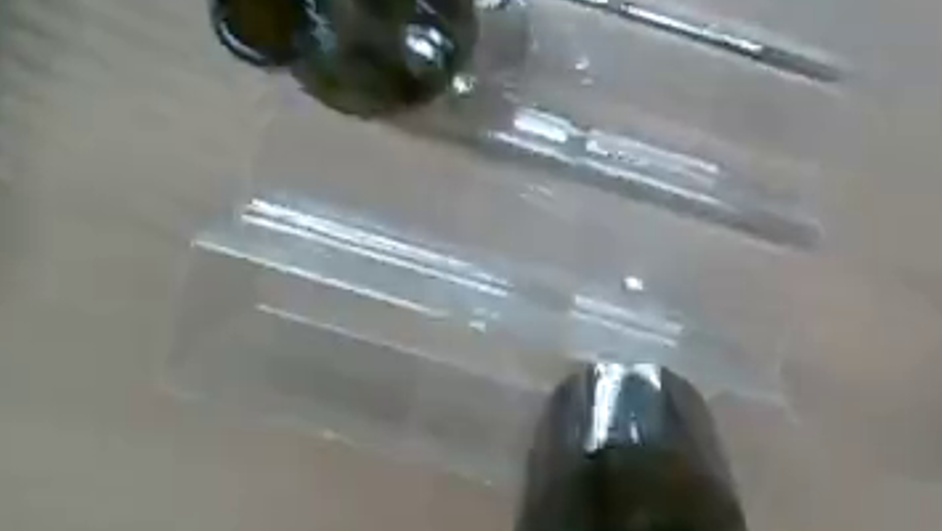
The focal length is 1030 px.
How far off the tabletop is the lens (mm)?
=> 604
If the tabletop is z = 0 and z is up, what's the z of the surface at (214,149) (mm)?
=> 0
